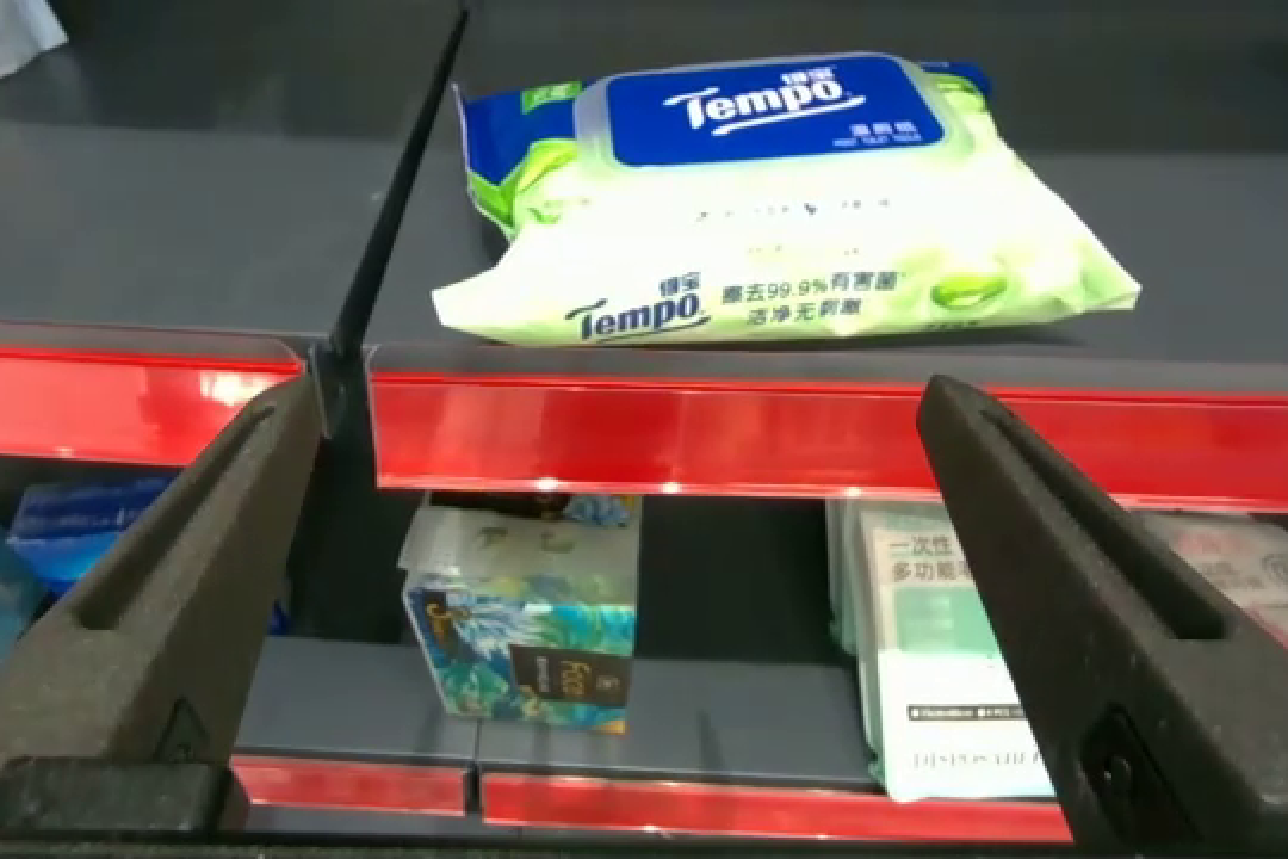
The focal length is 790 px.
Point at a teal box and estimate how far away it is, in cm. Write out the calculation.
Pixel: (518, 581)
Edge pixels: (406, 606), (635, 616)
Size in the image = sqrt((635 - 406)^2 + (616 - 606)^2) = 229 px
Real size ≈ 13.2 cm
Depth = focal length * real size / size in the image = 790 * 13.2 / 229 = 45.5 cm
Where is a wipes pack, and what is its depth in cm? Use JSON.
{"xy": [793, 199], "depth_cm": 21.6}
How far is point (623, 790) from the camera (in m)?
0.567
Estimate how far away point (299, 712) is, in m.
0.586
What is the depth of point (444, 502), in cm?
47.3
